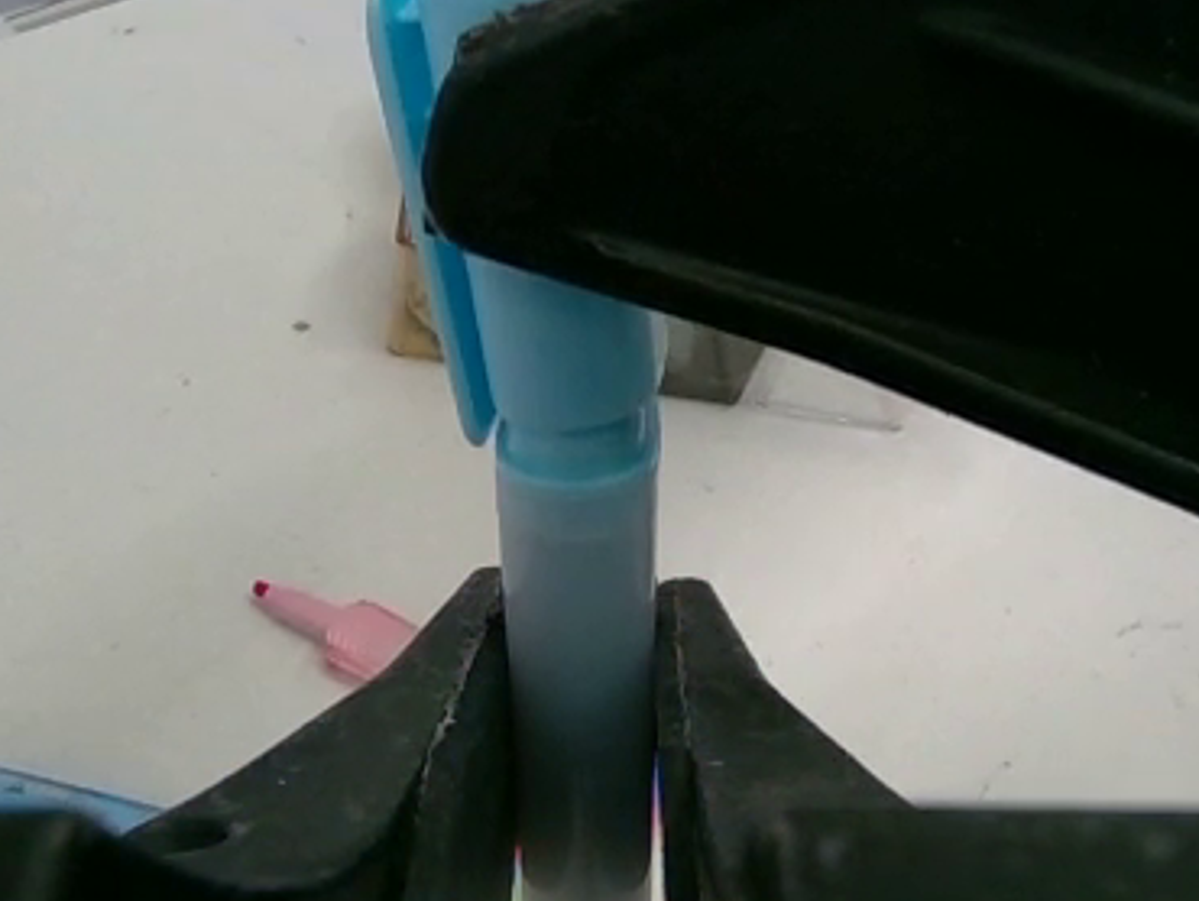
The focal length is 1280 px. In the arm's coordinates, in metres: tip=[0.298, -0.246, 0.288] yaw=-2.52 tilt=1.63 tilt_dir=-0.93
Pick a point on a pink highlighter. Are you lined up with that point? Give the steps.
Pink highlighter: at (358, 636)
Going straight down, the gripper lands at: (594, 605)
Error right in the image: about -0.026 m
Error up in the image: about 0.159 m, ignoring height (the point only appears below the landing spot because of the viewpoint)
Image right, in the arm's axes = (cos(yaw), sin(yaw)) = (cos(-2.52), sin(-2.52)) = (-0.813, -0.582)
Image up, in the arm's axes = (-sin(yaw), cos(yaw)) = (0.582, -0.813)
Move = error right * image right + error up * image up = -0.026 * (-0.813, -0.582) + 0.159 * (0.582, -0.813) = (0.114, -0.114) m
Target = tip + move = (0.298, -0.246) + (0.114, -0.114) = (0.412, -0.360) m
Distance to move = sqrt(0.114^2 + (-0.114)^2) = 0.161 m
Lined up (within 0.02 m)? 0.161 >= 0.02, so no
